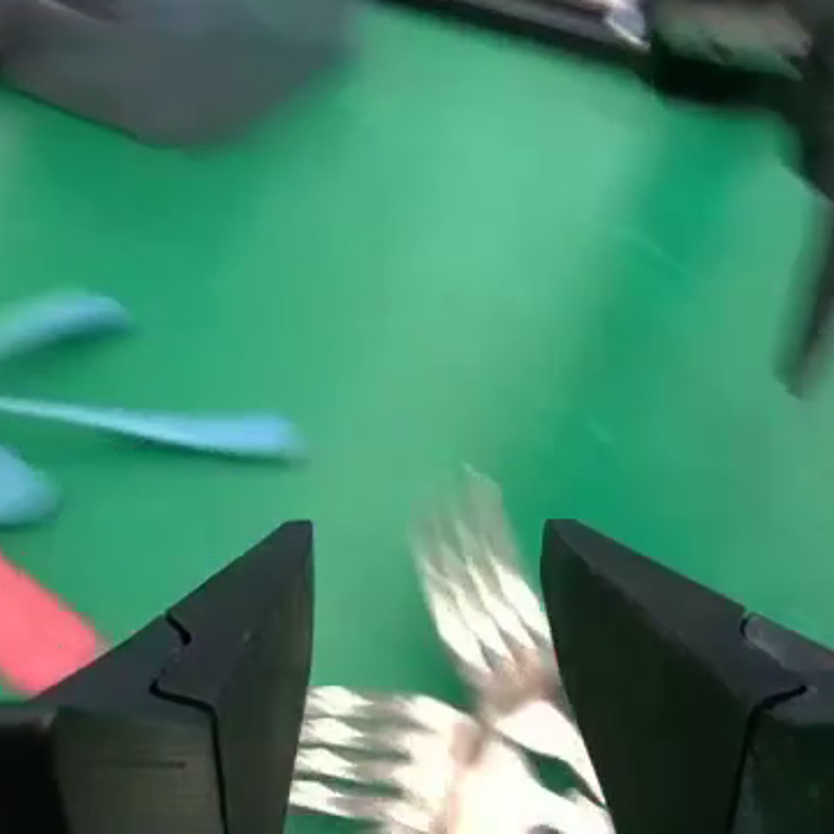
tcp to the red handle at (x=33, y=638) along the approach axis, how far ~48 millimeters
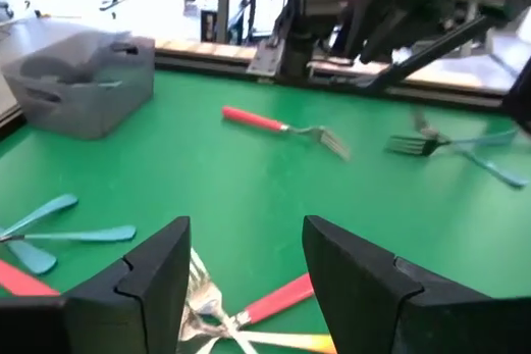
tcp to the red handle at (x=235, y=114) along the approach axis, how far ~398 millimeters
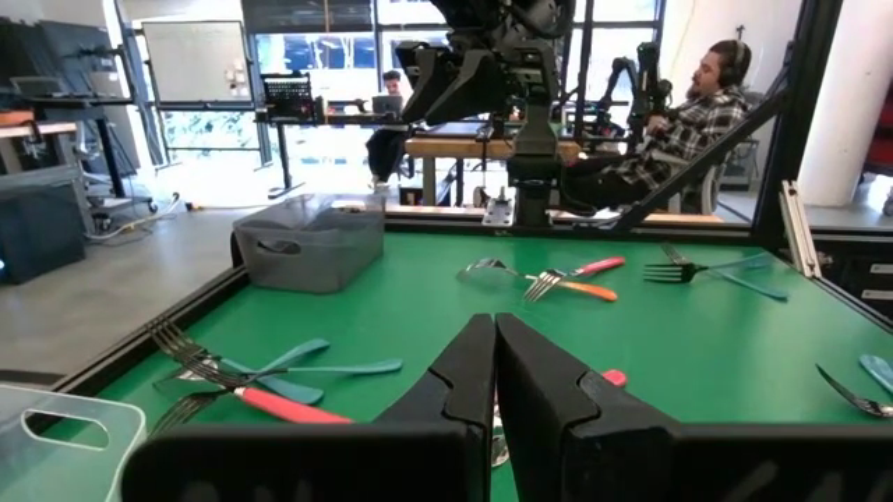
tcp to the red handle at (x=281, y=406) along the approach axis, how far ~182 millimeters
